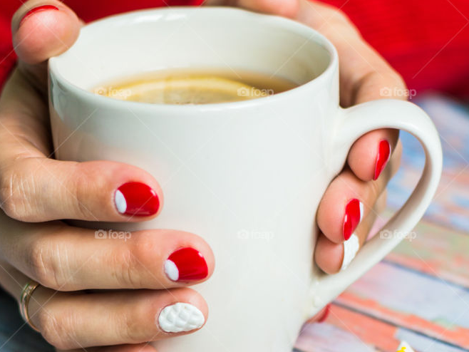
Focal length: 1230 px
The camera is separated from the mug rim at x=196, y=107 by 32.3 centimeters.
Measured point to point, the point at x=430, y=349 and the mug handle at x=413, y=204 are 5.1 centimeters apart.
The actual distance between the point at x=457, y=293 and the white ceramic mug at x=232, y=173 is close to 12.3 centimeters.
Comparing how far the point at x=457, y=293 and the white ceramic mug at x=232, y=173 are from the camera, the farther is the point at x=457, y=293.
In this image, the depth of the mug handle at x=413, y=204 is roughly 37.1 centimeters.
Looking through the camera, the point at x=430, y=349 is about 39.5 centimeters away.
